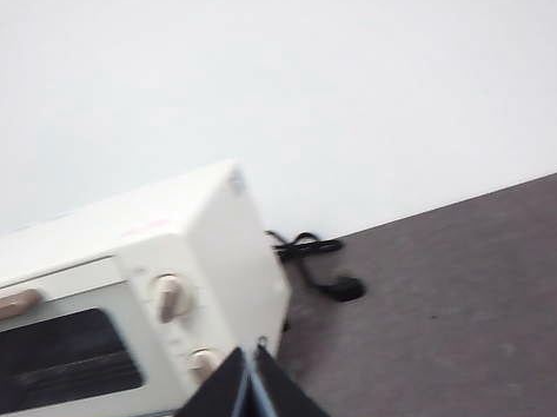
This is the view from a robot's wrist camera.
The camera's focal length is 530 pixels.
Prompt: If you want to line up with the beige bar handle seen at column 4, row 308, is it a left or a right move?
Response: left

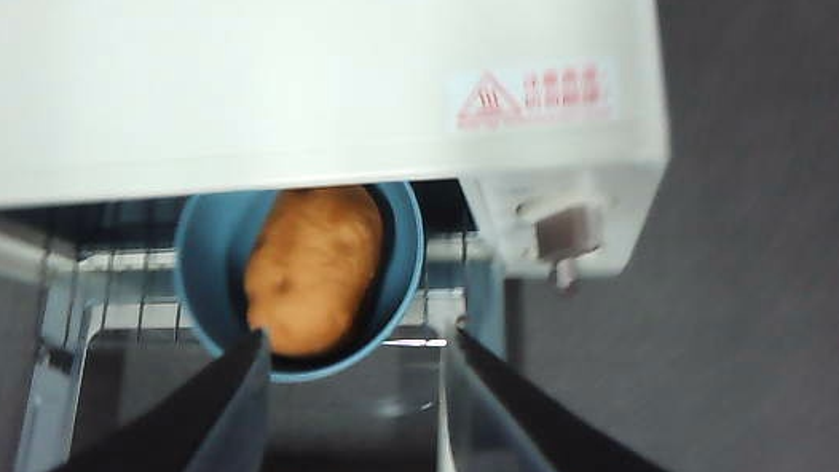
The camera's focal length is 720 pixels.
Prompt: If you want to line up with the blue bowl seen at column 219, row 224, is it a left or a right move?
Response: left

